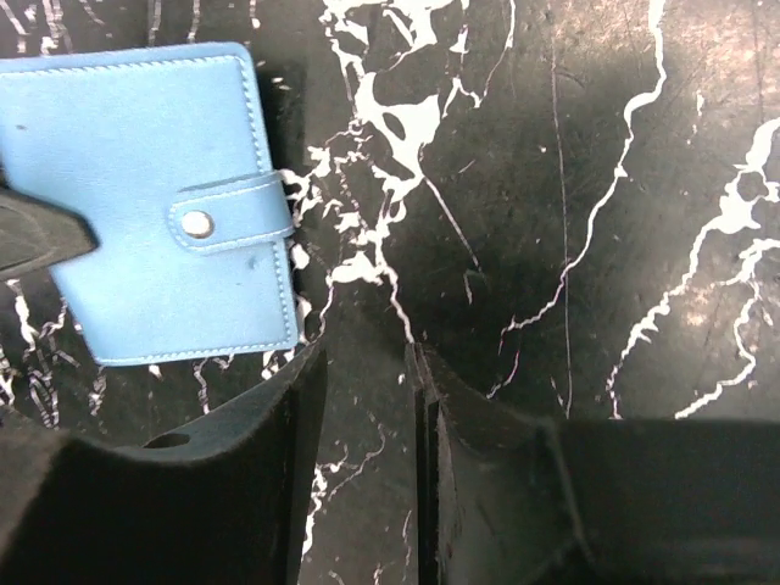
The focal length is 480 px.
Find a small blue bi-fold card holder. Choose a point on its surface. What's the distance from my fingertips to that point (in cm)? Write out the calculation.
Where the fingertips would meet: pixel (364, 351), depth ≈ 14.9 cm
Small blue bi-fold card holder: pixel (144, 140), depth ≈ 13.9 cm
Ahead = object depth − fingertip depth = 13.9 − 14.9 = -1.0 cm
Right of the fingertips ≈ -6.4 cm
Down from the fingertips ≈ -6.2 cm
Distance = √(ahead² + right² + down²) = √((-1.0)² + (-6.4)² + (-6.2)²) = 9.0 cm
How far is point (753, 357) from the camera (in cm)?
12.7
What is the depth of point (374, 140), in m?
0.148
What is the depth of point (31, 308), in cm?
25.8
